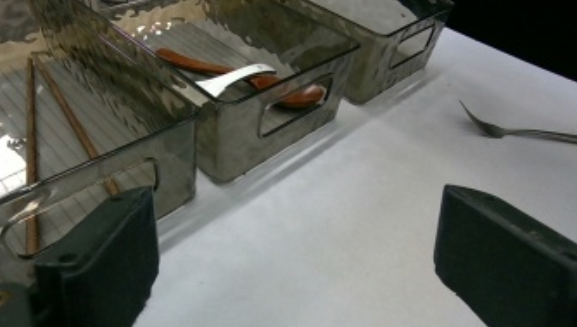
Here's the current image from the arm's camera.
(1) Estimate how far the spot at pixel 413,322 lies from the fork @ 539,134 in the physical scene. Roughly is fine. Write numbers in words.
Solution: twenty-nine centimetres
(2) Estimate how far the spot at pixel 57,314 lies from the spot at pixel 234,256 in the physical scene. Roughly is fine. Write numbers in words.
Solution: nineteen centimetres
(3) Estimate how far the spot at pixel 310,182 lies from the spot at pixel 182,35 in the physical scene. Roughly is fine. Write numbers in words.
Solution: twenty-six centimetres
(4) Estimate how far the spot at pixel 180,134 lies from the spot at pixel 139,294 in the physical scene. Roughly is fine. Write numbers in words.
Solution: fifteen centimetres
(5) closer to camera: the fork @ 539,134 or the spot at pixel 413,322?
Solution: the spot at pixel 413,322
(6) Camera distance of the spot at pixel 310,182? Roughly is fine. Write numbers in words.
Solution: thirty centimetres
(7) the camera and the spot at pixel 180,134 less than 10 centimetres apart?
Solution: no
